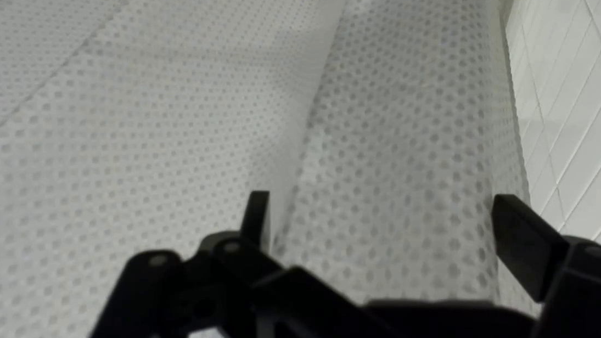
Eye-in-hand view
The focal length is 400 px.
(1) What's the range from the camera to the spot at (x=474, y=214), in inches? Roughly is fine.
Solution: Around 6 inches.
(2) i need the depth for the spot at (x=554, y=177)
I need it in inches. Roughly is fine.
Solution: Around 27 inches.
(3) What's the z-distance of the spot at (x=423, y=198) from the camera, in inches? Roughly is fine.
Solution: Around 7 inches.
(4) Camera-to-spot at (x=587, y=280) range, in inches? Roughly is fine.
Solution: Around 4 inches.
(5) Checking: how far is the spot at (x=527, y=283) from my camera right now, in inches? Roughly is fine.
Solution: Around 5 inches.
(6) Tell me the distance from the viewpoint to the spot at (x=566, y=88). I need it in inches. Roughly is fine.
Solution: Around 27 inches.
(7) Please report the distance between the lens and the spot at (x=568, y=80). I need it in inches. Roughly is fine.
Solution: Around 26 inches.
